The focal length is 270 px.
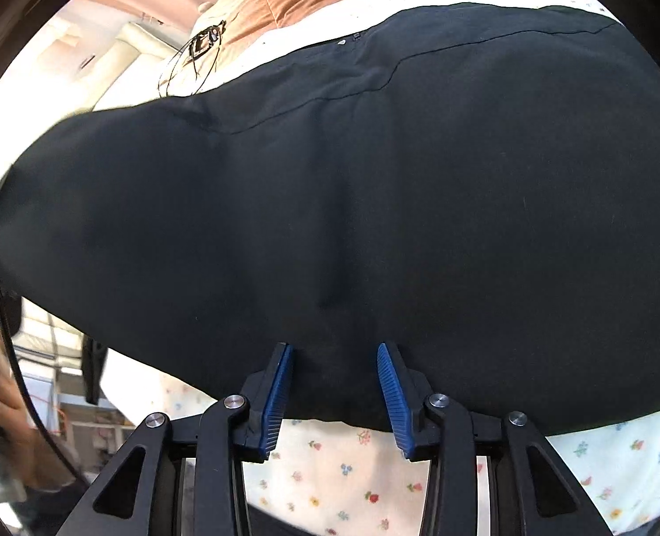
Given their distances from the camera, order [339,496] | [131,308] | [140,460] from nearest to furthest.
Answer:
1. [140,460]
2. [339,496]
3. [131,308]

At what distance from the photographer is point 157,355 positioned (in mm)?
128

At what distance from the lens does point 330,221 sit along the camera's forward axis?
139mm

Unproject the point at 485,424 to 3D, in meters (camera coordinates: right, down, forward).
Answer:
(0.045, 0.045, 0.060)

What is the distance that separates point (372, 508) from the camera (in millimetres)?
93

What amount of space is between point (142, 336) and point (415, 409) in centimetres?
15.0

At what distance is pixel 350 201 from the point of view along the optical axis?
0.463 feet

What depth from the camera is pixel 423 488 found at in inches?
3.43

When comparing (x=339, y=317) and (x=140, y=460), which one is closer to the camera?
(x=140, y=460)

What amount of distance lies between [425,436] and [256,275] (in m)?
0.111

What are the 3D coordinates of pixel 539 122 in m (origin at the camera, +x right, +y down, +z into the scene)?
(0.112, -0.081, 0.098)

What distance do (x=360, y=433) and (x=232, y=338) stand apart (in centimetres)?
8.0

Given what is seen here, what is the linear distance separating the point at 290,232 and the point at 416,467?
0.132 m

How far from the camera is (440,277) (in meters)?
0.114

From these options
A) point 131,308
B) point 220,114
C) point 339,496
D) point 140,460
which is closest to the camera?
point 140,460

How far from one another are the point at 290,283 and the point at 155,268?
8.8 centimetres

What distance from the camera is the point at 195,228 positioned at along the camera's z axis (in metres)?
0.152

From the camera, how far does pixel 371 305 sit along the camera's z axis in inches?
4.88

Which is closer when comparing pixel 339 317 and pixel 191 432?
pixel 191 432

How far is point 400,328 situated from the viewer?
0.380ft

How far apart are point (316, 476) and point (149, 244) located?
17.1 centimetres

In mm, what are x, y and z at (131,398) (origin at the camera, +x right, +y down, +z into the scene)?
(-267, 170, 261)
